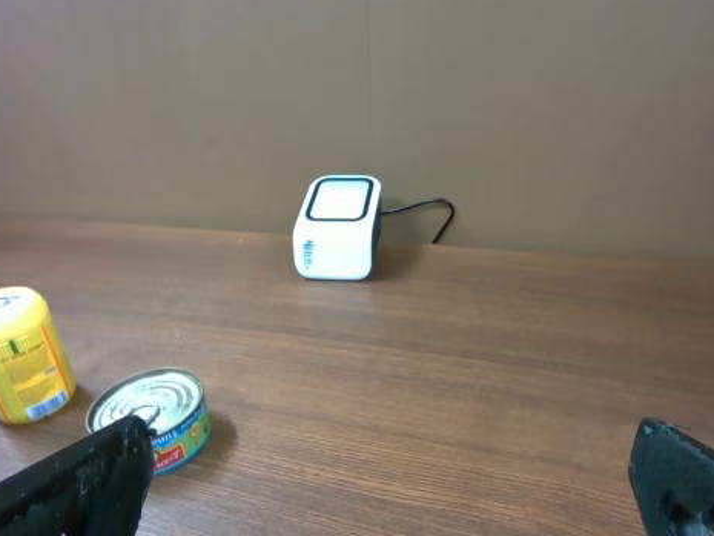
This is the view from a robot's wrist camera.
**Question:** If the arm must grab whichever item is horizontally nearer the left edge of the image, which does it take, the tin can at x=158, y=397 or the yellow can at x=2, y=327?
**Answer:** the yellow can

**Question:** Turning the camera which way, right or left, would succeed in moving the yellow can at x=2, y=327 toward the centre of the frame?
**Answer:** left

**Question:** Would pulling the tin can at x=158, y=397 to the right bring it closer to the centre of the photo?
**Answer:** yes

